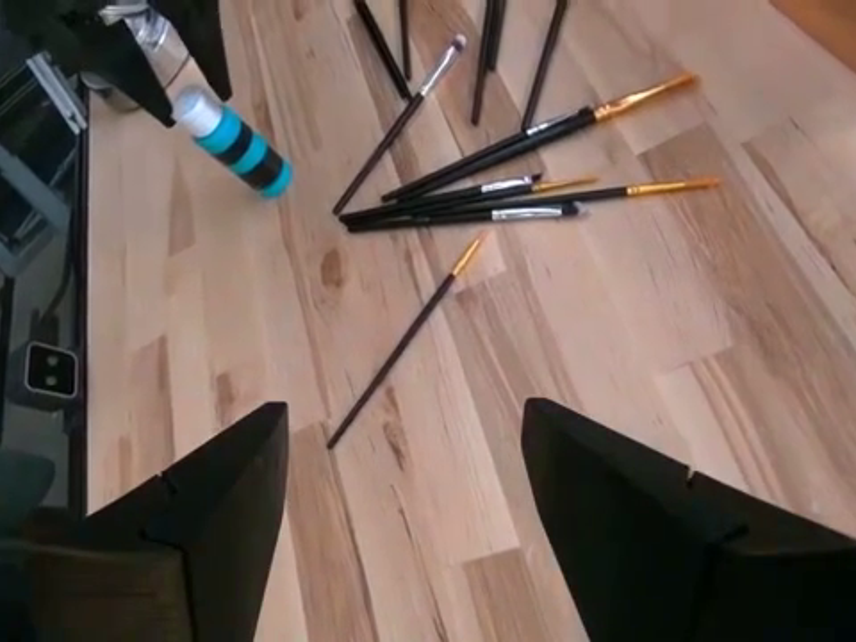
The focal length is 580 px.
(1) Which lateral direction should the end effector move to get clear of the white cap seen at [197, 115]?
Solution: right
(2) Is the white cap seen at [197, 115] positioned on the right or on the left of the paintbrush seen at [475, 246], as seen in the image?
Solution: left
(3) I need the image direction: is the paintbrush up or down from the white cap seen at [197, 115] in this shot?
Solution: down
